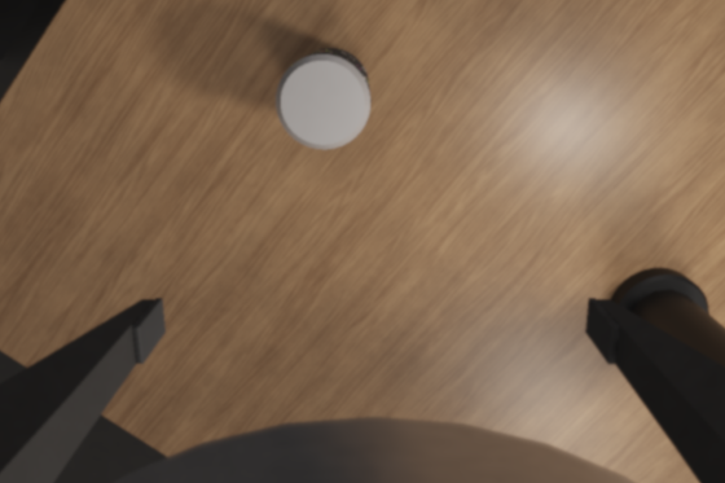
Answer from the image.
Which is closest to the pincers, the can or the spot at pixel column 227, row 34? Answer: the can
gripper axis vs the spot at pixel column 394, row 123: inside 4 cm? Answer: yes
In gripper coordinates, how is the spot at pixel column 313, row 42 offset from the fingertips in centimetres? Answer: 5.2 cm left, 5.7 cm up, 40.6 cm forward
